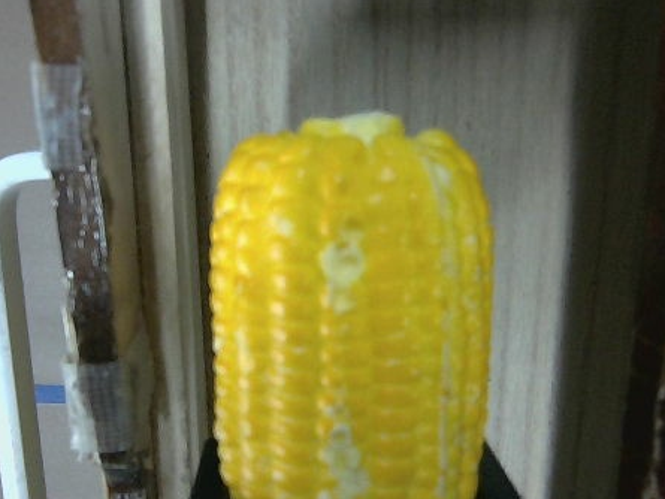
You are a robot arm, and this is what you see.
The photo places the point at x=144, y=165 at a depth of 16.4 centimetres.
From the viewpoint of this photo, the point at x=498, y=211 is 21.3 centimetres away.
The distance from the camera to the point at x=142, y=474 comes out to 17.1 centimetres.
